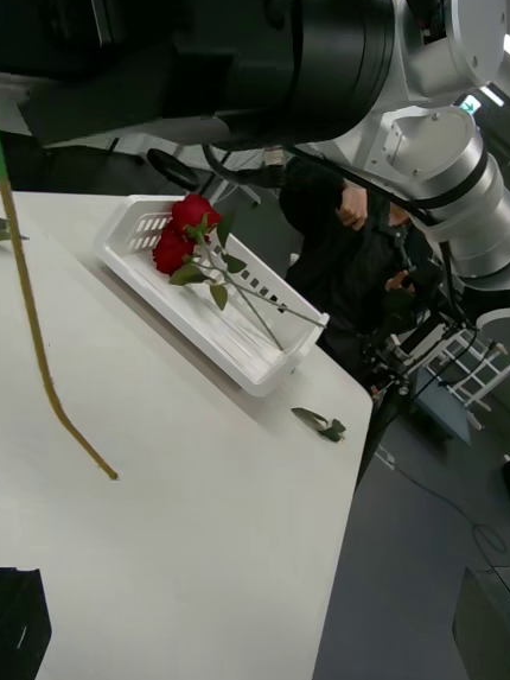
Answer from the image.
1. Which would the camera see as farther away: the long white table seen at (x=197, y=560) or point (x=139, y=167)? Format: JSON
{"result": "point (x=139, y=167)"}
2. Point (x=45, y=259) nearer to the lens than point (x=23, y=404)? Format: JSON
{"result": false}
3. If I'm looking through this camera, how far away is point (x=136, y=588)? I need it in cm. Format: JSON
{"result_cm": 39.5}
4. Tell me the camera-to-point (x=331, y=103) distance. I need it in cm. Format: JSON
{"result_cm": 20.4}
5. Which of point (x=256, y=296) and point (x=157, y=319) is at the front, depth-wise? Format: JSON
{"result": "point (x=157, y=319)"}
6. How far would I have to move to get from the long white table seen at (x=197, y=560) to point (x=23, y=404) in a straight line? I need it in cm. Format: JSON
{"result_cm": 23.3}
